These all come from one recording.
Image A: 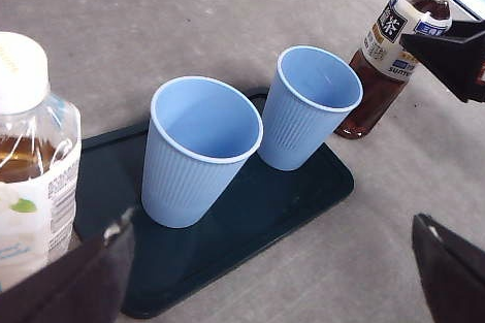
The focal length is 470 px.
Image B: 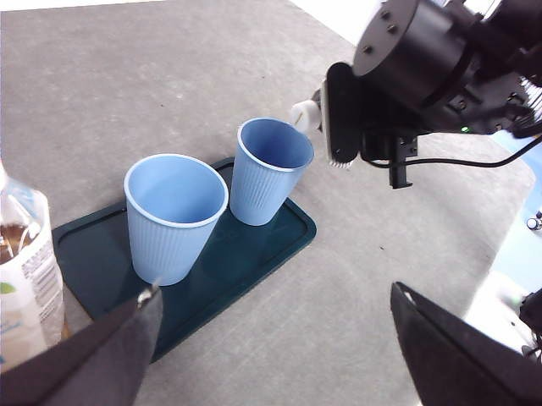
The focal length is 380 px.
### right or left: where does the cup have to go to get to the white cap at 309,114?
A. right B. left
A

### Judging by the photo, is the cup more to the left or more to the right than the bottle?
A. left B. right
B

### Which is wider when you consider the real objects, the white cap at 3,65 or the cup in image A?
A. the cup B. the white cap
A

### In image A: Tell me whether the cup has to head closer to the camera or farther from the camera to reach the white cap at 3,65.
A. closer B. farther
A

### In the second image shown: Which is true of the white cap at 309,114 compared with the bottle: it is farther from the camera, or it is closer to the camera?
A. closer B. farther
B

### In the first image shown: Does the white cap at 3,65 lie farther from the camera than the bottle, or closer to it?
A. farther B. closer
B

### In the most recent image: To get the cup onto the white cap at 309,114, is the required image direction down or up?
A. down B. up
B

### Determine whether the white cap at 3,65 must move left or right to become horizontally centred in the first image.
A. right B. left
A

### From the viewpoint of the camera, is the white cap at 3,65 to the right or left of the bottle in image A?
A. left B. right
A

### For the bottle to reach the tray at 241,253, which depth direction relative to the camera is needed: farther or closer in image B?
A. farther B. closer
A

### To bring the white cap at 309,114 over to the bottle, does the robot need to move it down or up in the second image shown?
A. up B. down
B

